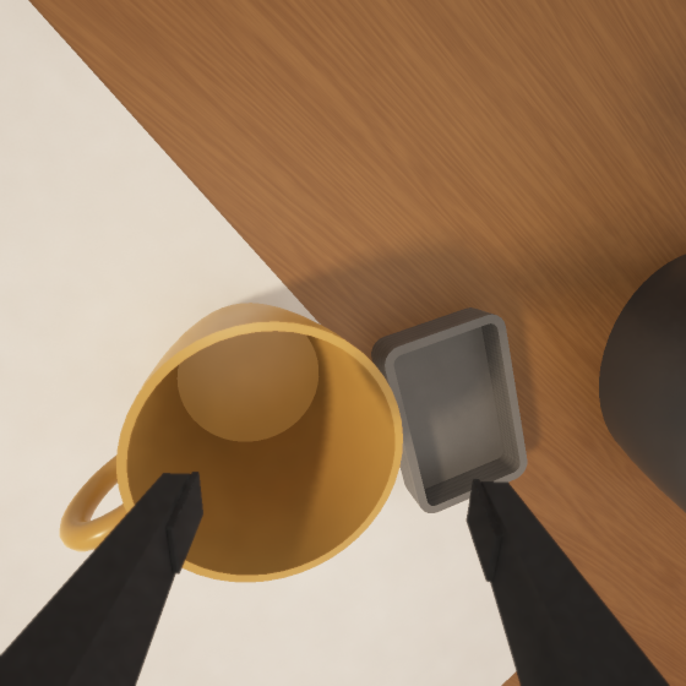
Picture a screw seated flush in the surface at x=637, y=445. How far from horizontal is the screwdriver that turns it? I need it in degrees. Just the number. 13
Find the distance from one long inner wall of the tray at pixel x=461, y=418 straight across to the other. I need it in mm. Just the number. 61
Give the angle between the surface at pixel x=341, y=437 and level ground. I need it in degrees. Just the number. 84
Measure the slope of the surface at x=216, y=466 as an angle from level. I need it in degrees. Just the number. 83
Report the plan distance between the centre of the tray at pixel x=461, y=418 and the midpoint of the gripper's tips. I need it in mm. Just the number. 109
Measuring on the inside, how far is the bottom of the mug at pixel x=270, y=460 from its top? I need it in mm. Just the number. 89
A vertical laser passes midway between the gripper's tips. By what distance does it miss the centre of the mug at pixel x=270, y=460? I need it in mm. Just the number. 17
